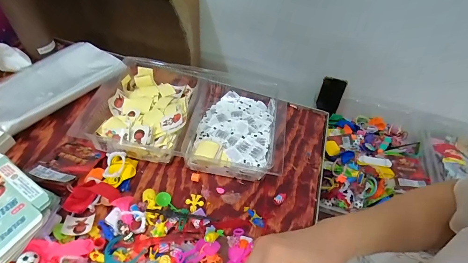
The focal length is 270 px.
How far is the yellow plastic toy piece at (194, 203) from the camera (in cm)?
40.8
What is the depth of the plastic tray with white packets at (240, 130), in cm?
49.7
